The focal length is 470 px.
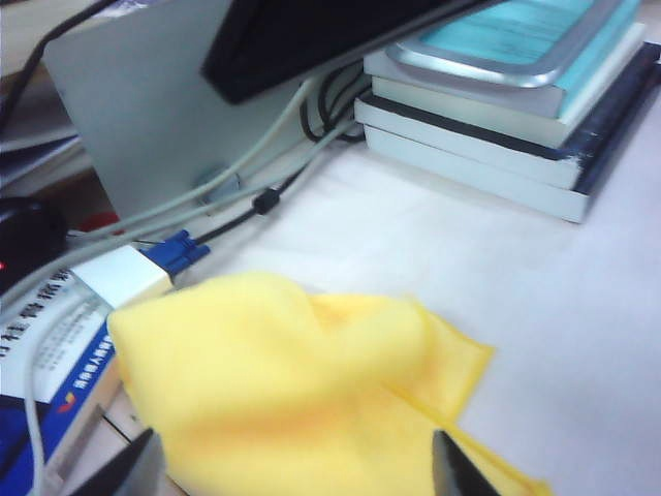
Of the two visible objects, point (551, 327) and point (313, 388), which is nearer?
point (313, 388)

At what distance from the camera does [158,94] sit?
1.107ft

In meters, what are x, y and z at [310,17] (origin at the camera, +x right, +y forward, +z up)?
(-0.006, 0.099, 0.049)

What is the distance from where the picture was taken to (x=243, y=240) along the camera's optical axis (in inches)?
15.20

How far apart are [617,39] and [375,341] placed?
0.40m

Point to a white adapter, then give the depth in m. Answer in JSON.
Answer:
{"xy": [119, 278], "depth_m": 0.307}

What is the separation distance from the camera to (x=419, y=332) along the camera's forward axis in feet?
0.85

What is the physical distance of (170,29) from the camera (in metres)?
0.33

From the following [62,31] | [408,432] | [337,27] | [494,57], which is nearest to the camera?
[337,27]

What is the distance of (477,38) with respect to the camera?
415mm

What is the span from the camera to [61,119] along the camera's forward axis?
0.34 meters

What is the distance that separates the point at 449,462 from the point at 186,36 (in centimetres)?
33.9

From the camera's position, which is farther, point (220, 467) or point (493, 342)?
point (493, 342)

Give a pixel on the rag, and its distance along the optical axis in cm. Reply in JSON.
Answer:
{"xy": [298, 394], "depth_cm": 23.6}

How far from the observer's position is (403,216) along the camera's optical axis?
0.40m

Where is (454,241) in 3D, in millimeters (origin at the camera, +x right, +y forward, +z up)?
(92, 374, 6)

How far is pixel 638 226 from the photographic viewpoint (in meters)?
0.38

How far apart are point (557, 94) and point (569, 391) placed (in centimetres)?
21.4

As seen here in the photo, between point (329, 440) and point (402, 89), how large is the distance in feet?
1.03
